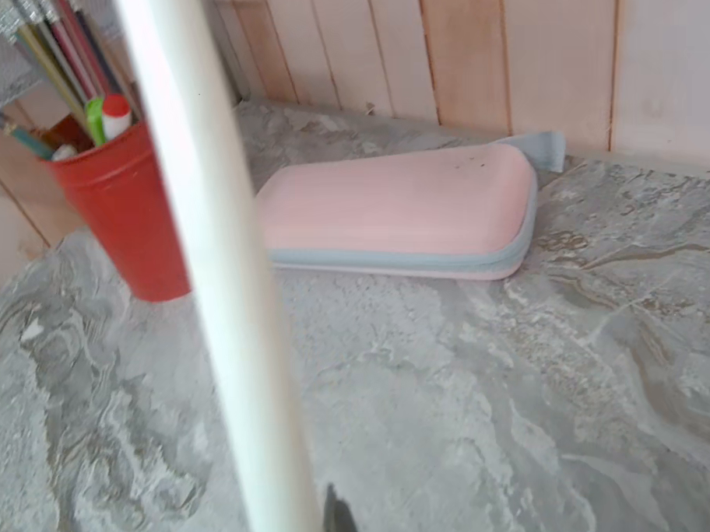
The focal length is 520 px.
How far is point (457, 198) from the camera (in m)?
0.281
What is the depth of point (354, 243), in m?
0.300
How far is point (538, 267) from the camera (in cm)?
27.9
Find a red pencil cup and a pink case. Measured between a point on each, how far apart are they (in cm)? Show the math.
Red pencil cup: at (107, 179), depth ≈ 31.4 cm
Pink case: at (434, 211), depth ≈ 28.4 cm
Gap across the image ≈ 19.0 cm
Depth gap = 31.4 − 28.4 = 3.0 cm
Total distance = √(gap across the image² + depth gap²) = √(19.0² + 3.0²) = 19.2 cm
